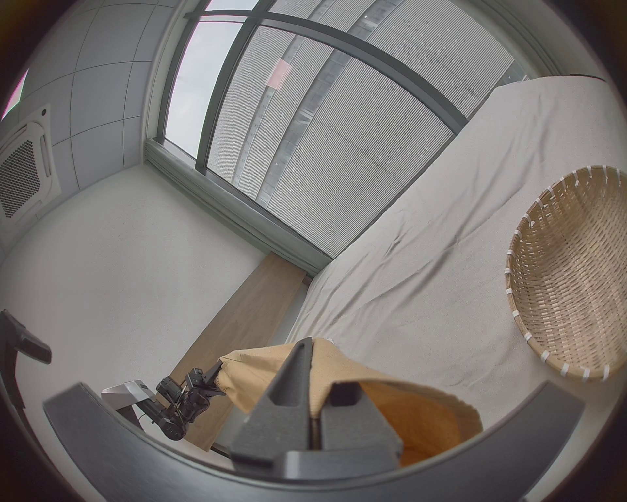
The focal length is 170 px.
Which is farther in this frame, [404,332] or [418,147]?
[418,147]

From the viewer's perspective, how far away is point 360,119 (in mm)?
881

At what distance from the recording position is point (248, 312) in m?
1.109

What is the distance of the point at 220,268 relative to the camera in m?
1.270

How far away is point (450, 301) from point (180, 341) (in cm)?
130.4

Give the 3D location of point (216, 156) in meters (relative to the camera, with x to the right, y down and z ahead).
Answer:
(-0.928, -0.921, 1.367)

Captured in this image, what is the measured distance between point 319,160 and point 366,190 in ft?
1.302

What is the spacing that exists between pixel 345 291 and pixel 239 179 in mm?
1364

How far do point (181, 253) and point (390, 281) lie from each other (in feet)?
4.812

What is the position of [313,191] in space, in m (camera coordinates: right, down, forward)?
(0.004, -0.467, 1.261)

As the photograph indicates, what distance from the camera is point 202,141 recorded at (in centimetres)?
125.7

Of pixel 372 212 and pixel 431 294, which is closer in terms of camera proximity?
pixel 431 294

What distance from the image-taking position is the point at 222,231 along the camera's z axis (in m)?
1.505

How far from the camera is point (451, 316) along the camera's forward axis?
0.844 feet

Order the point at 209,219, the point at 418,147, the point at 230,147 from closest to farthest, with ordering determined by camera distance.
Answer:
the point at 418,147 < the point at 230,147 < the point at 209,219

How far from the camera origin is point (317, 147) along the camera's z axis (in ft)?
3.497

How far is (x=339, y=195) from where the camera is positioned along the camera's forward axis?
120.5 centimetres

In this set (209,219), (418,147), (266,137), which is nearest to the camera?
(418,147)

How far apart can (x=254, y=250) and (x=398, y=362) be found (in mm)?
1484

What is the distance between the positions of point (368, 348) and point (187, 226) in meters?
1.661

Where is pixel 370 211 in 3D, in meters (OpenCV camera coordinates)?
(0.418, -0.295, 1.182)

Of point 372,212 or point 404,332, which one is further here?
point 372,212

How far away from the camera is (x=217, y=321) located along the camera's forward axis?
96.8 cm
